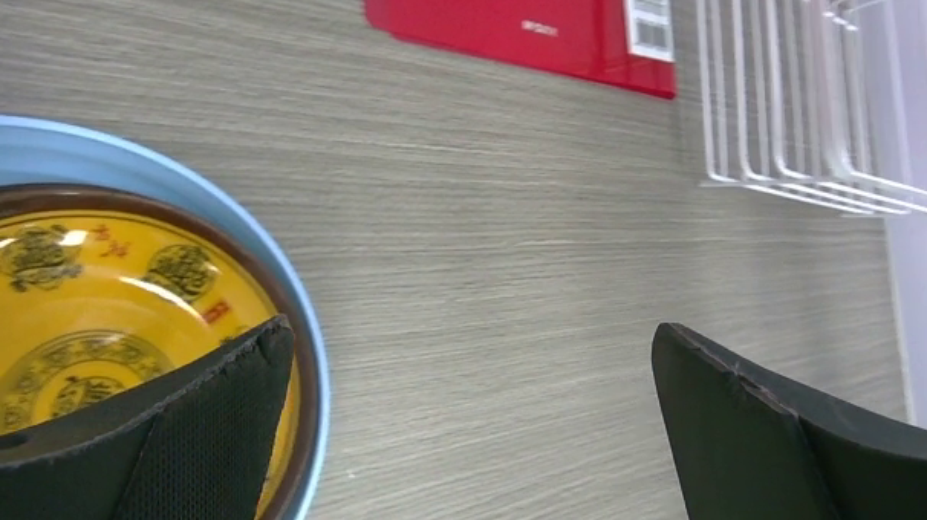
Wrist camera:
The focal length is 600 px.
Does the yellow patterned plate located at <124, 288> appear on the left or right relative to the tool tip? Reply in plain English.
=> Aligning the TCP with the yellow patterned plate located at <124, 288> requires a shift to the left.
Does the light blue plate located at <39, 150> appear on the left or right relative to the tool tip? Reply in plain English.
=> Aligning the TCP with the light blue plate located at <39, 150> requires a shift to the left.
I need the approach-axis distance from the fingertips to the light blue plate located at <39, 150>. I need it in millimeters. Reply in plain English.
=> Ignoring sideways offset, the light blue plate located at <39, 150> is ahead of the fingertips along the gripper's pointing direction by 70 mm.
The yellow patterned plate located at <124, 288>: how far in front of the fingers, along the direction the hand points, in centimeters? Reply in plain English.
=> The gripper's remaining advance to be level with the yellow patterned plate located at <124, 288> is 4.5 cm.
